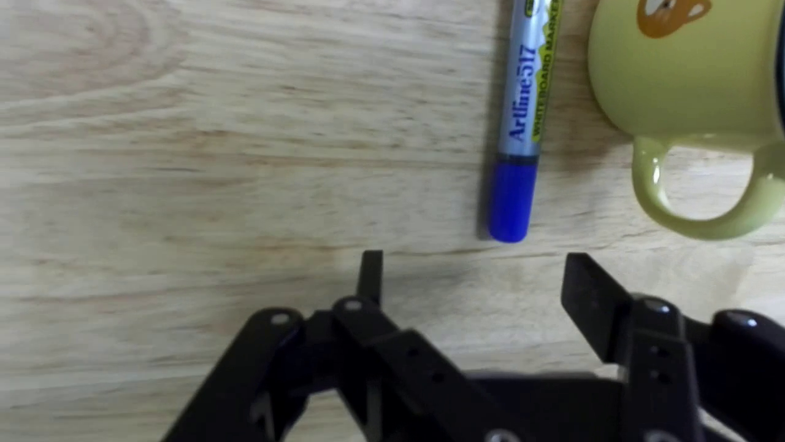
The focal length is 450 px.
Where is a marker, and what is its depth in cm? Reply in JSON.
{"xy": [516, 134], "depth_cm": 18.8}
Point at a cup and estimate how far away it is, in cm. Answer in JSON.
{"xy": [685, 54], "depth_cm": 15.2}
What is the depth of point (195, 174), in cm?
16.7
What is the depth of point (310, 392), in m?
0.117
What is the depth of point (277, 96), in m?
0.167
